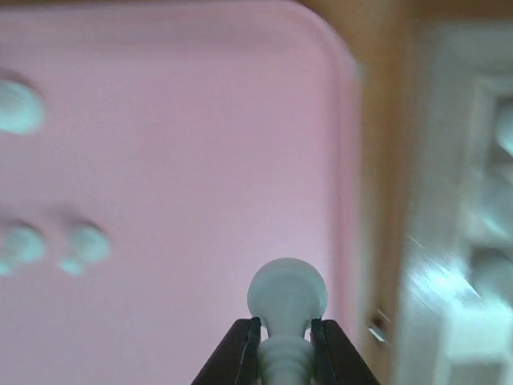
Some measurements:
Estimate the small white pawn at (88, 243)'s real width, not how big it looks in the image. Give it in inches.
0.6
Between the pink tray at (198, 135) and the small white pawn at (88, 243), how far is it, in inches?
2.6
